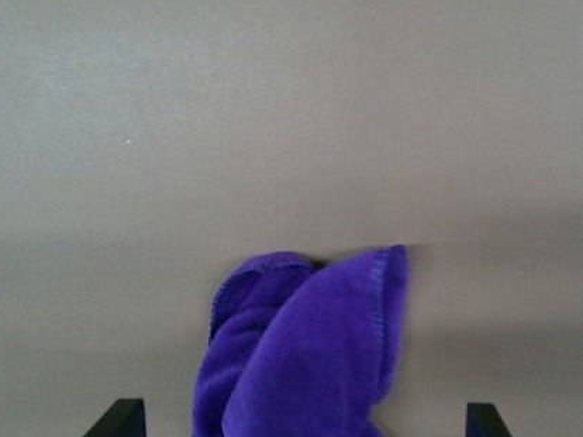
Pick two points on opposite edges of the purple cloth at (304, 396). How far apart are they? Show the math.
True span ≈ 9.1 cm
Edges: (194, 390), (378, 401)
Apparent span = sqrt((378 - 194)^2 + (401 - 390)^2) = 184 px
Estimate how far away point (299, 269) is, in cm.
28.4
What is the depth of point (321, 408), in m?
0.25
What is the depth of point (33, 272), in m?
0.31
